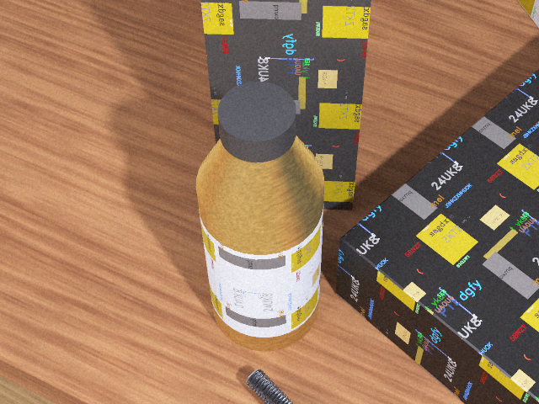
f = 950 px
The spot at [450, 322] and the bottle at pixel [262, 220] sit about 10.1cm from each other.
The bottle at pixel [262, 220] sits 38.2cm from the camera.
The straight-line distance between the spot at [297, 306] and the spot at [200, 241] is 8.6cm.
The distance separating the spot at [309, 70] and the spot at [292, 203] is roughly 7.7cm.
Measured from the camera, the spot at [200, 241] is 50.8cm away.
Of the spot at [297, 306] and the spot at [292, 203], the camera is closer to the spot at [292, 203].
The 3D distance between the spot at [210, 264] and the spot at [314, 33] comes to 11.3cm.
